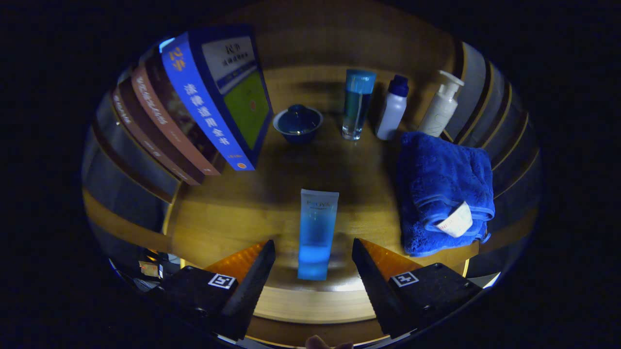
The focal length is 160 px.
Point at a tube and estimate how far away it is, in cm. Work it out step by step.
Pixel: (317, 232)
Edges: (299, 234), (333, 237)
Span in pixels = sqrt((333 - 299)**2 + (237 - 234)**2) = 34 px
Physical span ~ 3.3 cm
Distance = focal length * physical span / span in pixels = 160 * 3.3 / 34 = 15.5 cm
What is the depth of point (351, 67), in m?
0.197
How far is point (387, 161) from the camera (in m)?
0.232
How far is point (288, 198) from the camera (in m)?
0.209
